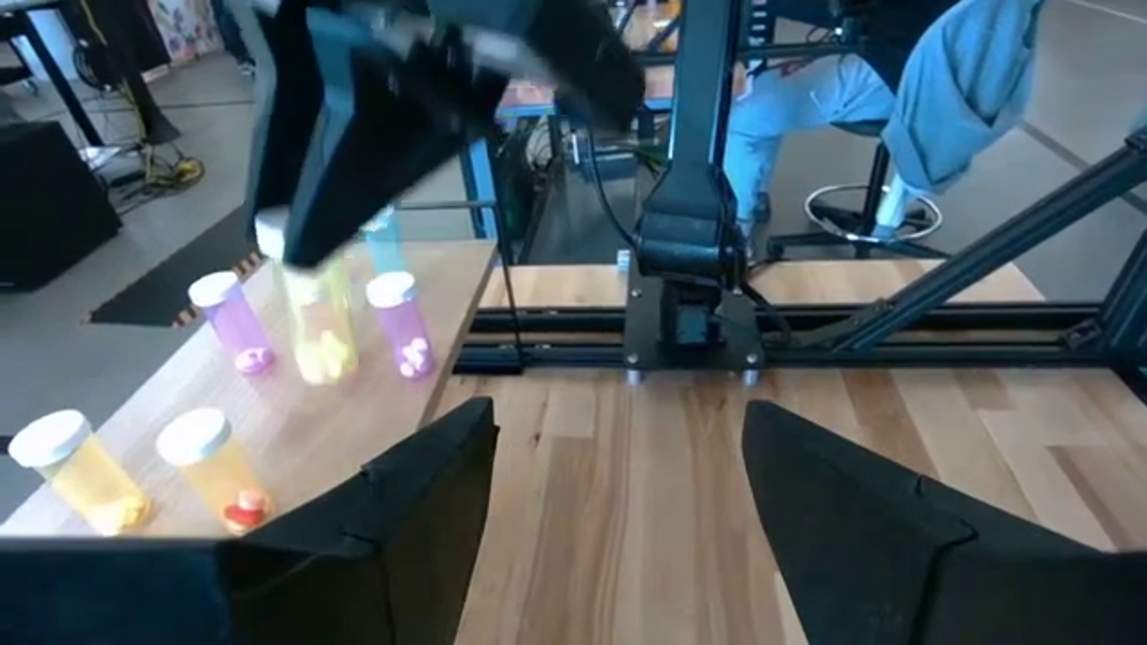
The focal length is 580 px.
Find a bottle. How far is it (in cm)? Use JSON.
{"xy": [58, 448], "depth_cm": 24.6}
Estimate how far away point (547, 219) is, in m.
2.414
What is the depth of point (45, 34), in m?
3.327
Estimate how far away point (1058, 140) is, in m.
2.735
